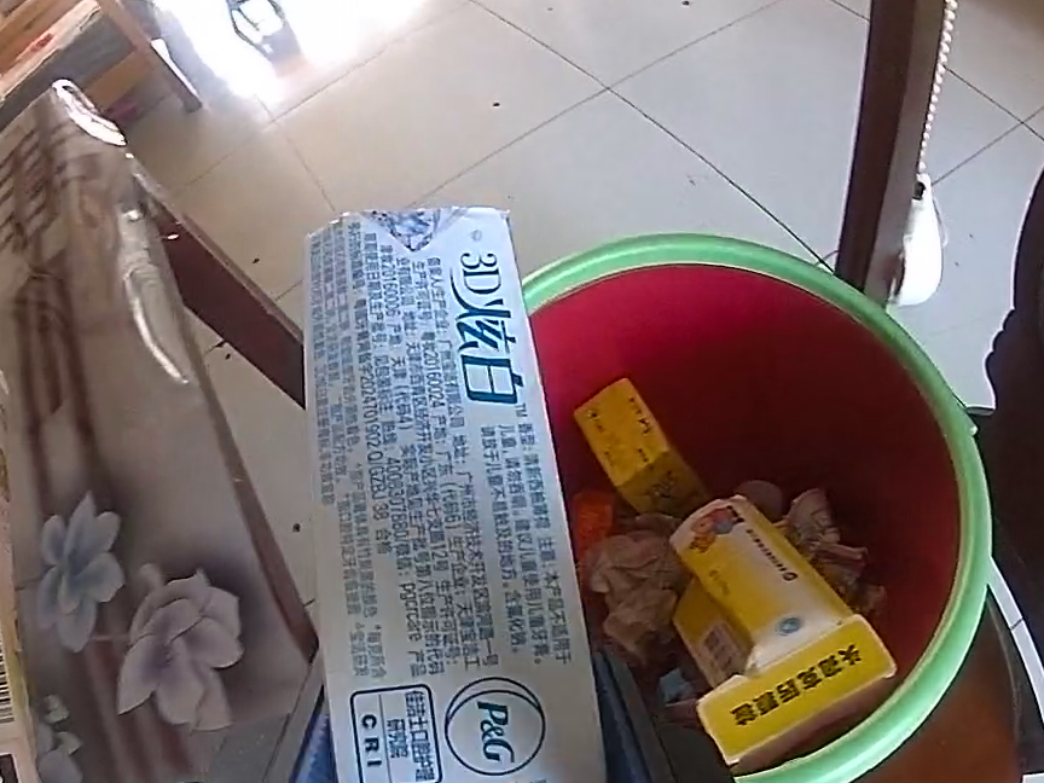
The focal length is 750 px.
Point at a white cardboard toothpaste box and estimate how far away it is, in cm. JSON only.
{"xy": [447, 610], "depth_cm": 9.9}
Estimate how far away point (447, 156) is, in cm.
138.9
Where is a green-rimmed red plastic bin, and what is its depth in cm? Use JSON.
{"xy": [763, 365], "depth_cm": 36.0}
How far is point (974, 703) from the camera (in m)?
0.409
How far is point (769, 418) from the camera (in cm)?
39.3
